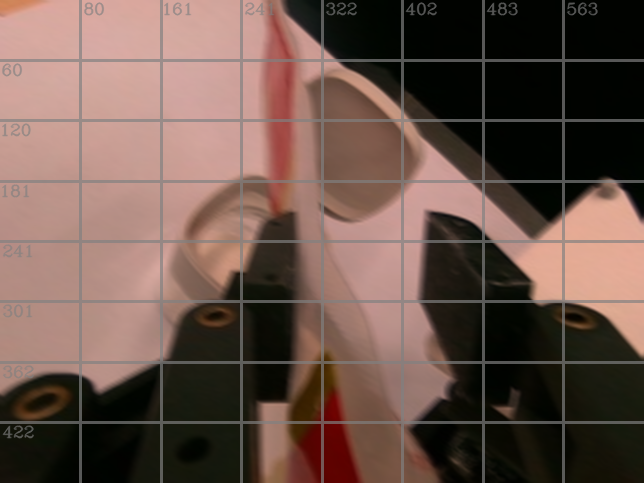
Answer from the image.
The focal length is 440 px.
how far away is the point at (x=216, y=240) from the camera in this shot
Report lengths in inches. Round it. 10 inches, roughly.
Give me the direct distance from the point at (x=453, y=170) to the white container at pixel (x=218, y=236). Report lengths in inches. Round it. 13 inches
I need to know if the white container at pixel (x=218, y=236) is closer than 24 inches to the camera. yes
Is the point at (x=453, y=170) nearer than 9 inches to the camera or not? no
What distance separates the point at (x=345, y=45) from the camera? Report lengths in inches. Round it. Roughly 52 inches.
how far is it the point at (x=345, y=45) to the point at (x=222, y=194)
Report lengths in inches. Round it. Looks like 48 inches.
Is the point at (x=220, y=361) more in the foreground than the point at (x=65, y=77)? yes
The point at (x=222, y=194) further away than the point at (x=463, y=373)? yes
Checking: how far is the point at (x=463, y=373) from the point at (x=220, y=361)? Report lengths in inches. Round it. Straight line: 2 inches.
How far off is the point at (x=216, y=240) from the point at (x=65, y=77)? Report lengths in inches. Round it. It comes to 8 inches.
